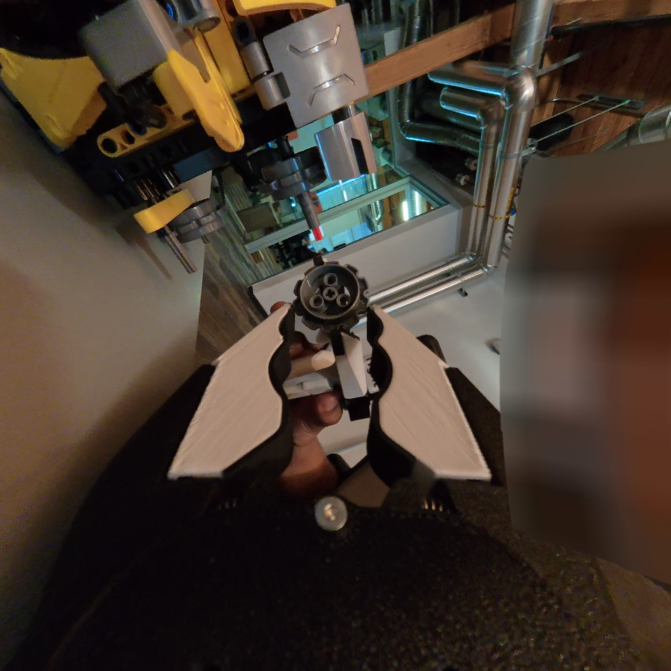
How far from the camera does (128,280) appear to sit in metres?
0.126

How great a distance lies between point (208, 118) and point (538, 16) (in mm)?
2864

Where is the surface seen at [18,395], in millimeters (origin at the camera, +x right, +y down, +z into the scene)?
(-79, 15, 70)

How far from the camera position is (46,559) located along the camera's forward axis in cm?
6.3

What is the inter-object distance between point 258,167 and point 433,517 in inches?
5.15

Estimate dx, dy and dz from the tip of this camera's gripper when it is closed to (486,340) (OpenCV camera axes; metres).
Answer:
(1.473, 0.064, 2.598)

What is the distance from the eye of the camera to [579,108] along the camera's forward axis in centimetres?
231.6

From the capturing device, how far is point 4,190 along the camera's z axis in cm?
8.7

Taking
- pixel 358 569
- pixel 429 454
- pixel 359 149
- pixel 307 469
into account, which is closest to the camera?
pixel 358 569

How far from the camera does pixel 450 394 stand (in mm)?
83

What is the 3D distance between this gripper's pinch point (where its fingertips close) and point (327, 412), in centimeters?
10.1

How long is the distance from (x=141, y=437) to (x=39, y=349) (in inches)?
1.64

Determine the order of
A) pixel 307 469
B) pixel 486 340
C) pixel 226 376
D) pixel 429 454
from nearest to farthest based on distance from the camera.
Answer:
pixel 429 454 < pixel 226 376 < pixel 307 469 < pixel 486 340

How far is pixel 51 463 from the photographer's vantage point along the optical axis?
7.1 centimetres

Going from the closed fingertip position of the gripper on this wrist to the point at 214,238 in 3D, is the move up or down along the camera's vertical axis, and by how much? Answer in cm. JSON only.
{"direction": "up", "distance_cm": 95.7}

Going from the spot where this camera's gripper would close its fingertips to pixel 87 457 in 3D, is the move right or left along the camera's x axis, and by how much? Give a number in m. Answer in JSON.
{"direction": "left", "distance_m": 0.070}

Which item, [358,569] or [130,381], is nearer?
[358,569]

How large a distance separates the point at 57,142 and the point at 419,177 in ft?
13.283

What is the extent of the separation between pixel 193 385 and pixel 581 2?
3173mm

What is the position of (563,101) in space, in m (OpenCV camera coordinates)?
(1.949, -1.997, 2.402)

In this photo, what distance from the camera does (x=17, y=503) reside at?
0.203 ft

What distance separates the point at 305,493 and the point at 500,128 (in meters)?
2.840

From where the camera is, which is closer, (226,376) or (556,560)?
(556,560)

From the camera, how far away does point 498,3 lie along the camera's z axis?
2.154 metres

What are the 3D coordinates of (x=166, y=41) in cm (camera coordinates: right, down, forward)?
(-3.9, -6.7, 6.4)

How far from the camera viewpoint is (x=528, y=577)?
4.5 cm
